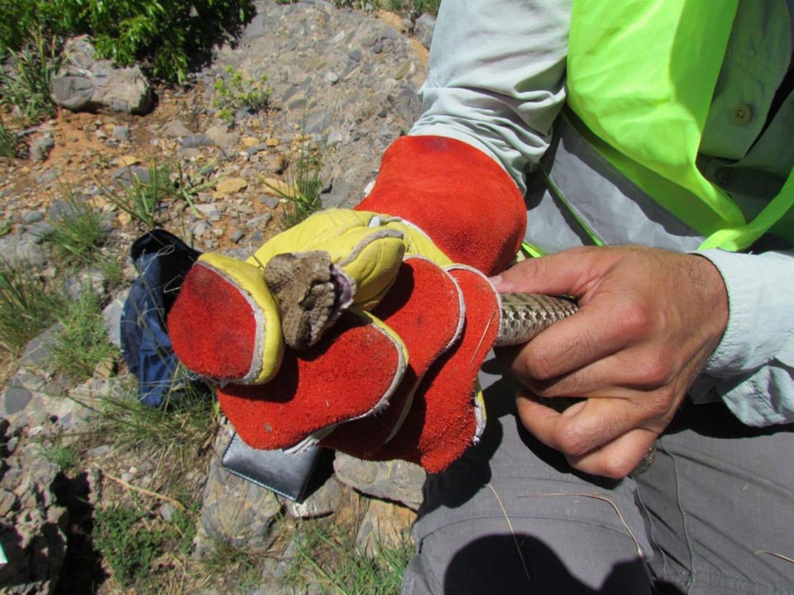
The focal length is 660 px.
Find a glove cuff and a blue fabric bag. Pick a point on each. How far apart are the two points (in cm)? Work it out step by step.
Glove cuff: at (452, 199), depth ≈ 37.0 cm
Blue fabric bag: at (151, 316), depth ≈ 56.8 cm
Offset across the image ≈ 25.2 cm
Depth offset = 56.8 - 37.0 = 19.8 cm
Distance = √(offset across the image² + depth offset²) = √(25.2² + 19.8²) = 32.0 cm
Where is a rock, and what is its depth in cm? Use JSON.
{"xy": [234, 510], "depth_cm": 54.0}
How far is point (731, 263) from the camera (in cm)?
34.1
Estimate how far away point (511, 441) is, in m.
0.404
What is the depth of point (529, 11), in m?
0.381
